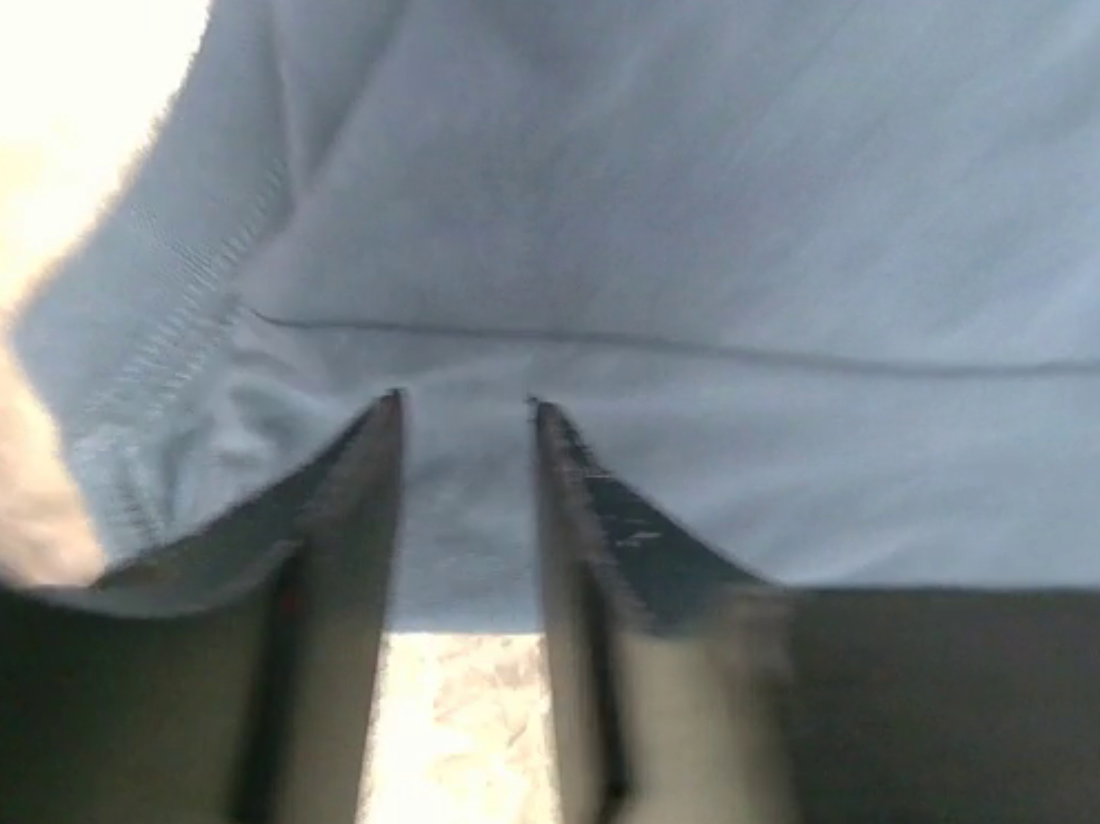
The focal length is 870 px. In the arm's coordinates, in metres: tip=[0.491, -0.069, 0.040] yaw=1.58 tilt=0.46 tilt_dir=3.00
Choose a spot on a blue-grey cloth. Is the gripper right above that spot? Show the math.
Blue-grey cloth: at (750, 118)
Where the gripper would land: (463, 356)
Error right in the picture ≈ 0.053 m
Error up in the picture ≈ 0.046 m
Picture right, in the arm's axes = (cos(yaw), sin(yaw)) = (cos(1.58), sin(1.58)) = (-0.009, 1.000)
Picture up, in the arm's axes = (-sin(yaw), cos(yaw)) = (-1.000, -0.009)
Move = error right * picture right + error up * picture up = 0.053 * (-0.009, 1.000) + 0.046 * (-1.000, -0.009) = (-0.046, 0.053) m
Goal = tip + move = (0.491, -0.069) + (-0.046, 0.053) = (0.445, -0.016) m
Distance to move = sqrt((-0.046)^2 + 0.053^2) = 0.070 m
Lined up (within 0.02 m)? 0.070 >= 0.02, so no
